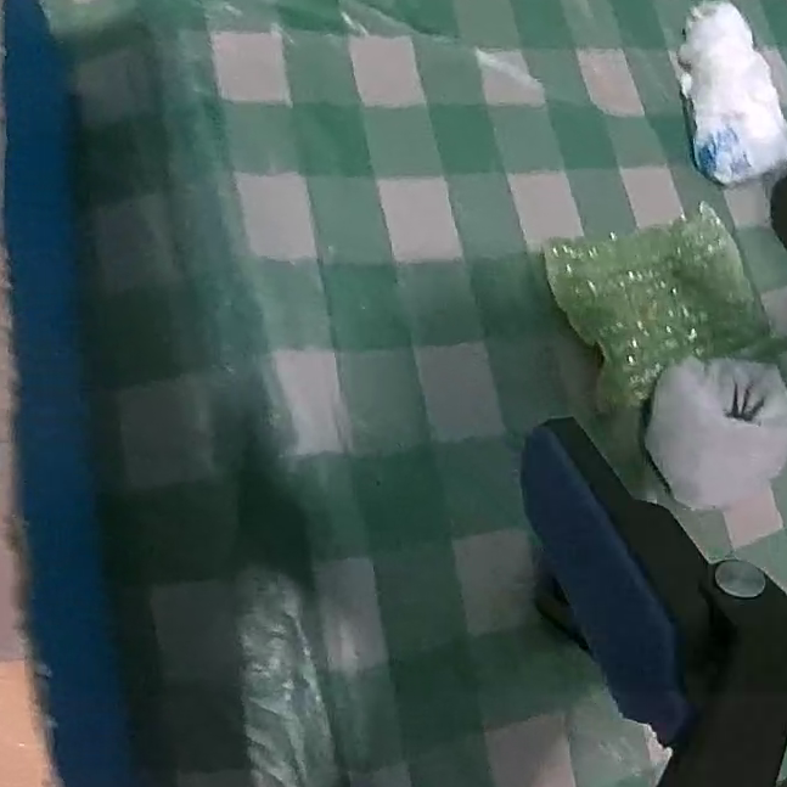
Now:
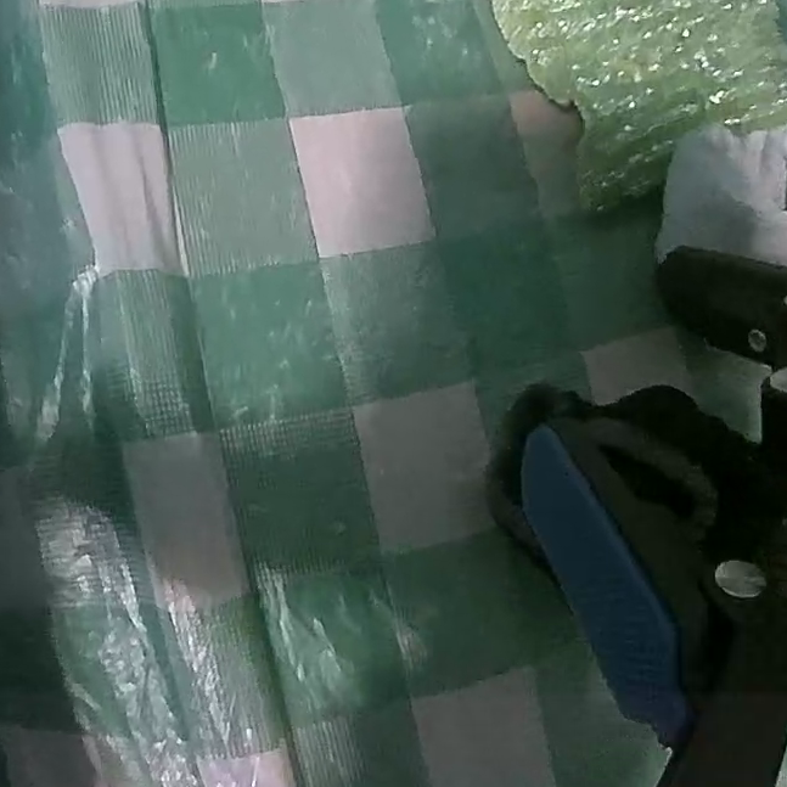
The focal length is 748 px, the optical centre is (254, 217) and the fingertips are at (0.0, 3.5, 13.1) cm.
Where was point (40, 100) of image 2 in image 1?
[252, 327]
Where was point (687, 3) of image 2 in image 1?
[677, 265]
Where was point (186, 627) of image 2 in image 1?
[348, 685]
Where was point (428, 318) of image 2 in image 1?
[499, 483]
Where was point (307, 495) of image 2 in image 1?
[423, 597]
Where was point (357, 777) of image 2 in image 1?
out of view
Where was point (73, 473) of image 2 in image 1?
[269, 583]
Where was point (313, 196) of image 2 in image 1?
[429, 401]
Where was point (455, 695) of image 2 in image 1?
[513, 728]
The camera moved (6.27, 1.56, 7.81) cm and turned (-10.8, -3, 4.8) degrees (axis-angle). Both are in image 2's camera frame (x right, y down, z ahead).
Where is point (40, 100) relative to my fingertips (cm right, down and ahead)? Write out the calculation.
Same point in image 1: (252, 327)
Lens distortion: small
Corrected for the turn = (252, 327) rotated by (10.8, 3, -4.8) degrees = (294, 184)
Disparity in x = 294 - 40 = 254 px
Pixels from centre = 294 - 254 = 40 px
Depth = (focal length * move right - pixels from centre * move ahead) / disparity = (748 * 6.27 - 40 * 7.81) / 254 = (4689.96 - 312.4) / 254 = 4377.56 / 254 = 17.2 cm
Right of the camera ≈ -5.1 cm
Down from the camera ≈ -2.8 cm
Offset = (right, down, depth) - fingertips = (-5.1, -2.8, 17.2) - (0.0, 3.5, 13.1) = (-5.1, -6.3, 4.1) cm
Between the fingers? no
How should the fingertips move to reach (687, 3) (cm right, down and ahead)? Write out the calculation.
Same point in image 1: (677, 265)
Lens distortion: too large to triangulate
Depth ≈ 18.3 cm
Right of the camera ≈ 12.5 cm
Down from the camera ≈ -6.2 cm
Offset = (right, down, depth) - fingertips = (12.5, -6.2, 18.3) - (0.0, 3.5, 13.1) = (12.5, -9.7, 5.2) cm
Between the fingers? no
